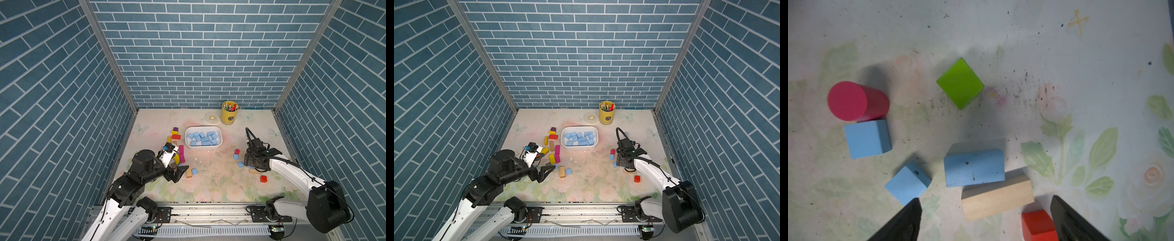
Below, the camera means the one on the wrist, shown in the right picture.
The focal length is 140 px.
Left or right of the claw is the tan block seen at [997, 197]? Right.
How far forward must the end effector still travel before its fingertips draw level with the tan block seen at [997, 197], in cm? Roughly 3.5 centimeters.
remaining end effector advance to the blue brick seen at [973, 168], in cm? Roughly 4.3 centimeters.
